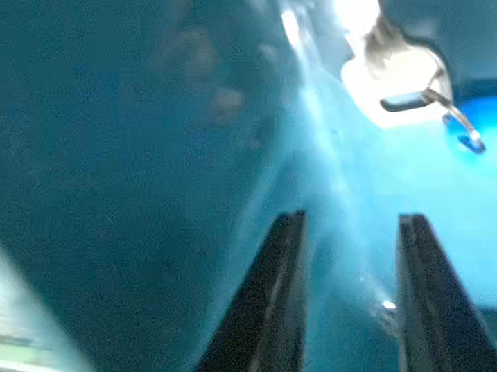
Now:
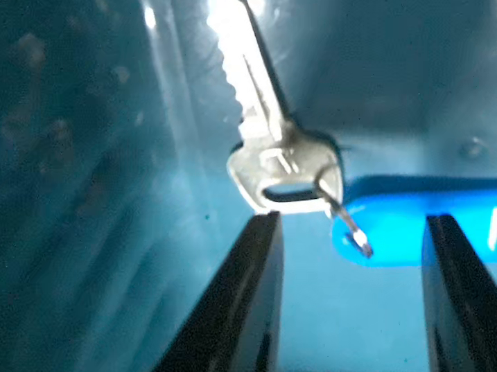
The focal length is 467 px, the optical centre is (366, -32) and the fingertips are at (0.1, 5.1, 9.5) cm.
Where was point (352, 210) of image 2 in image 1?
[464, 112]
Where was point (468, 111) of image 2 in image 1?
out of view
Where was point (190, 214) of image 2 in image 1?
[319, 129]
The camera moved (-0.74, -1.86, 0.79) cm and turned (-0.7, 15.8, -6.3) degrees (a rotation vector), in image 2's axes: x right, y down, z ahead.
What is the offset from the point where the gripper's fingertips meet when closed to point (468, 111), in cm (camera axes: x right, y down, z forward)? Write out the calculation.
In image 1: out of view, so can't triangulate
Depth by eye ≈ 9.4 cm
Right of the camera ≈ 2.1 cm
Down from the camera ≈ 2.7 cm
From the fingertips = (right, down, depth) − fingertips = (2.1, 2.7, 9.4) − (0.1, 5.1, 9.5) = (2.0, -2.4, -0.1) cm
If I closed now, would that point be between the fingertips? no
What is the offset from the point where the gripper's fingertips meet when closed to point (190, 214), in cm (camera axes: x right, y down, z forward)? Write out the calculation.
In image 1: (319, 129)
Lens distortion: small
Without the rotation = (319, 129) rotated by (0.7, -15.8, 6.3) degrees = (163, 120)
Shift in y = 120 − 214 = -94 px
Pixels from centre = 120 − (-32) = 152 px
Depth = (focal length × move down − pixels from centre × move ahead) / shift = (467 × (-1.86) − 152 × 0.79) / (-94) = (-868.62 − 120.08) / (-94) = -988.7 / (-94) = 10.5 cm
Right of the camera ≈ -4.0 cm
Down from the camera ≈ 5.2 cm
From the fingertips = (right, down, depth) − fingertips = (-4.0, 5.2, 10.5) − (0.1, 5.1, 9.5) = (-4.1, 0.1, 1.0) cm
If I closed now, would that point be between the fingertips? maybe
